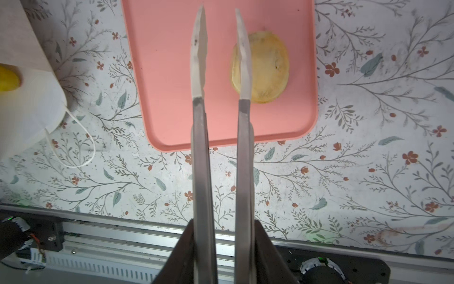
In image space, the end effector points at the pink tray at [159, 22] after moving up.
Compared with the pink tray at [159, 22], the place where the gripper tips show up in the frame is lower.
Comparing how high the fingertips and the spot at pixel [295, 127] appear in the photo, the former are lower.
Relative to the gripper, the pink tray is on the left.
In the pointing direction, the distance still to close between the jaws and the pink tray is 23.4 cm.
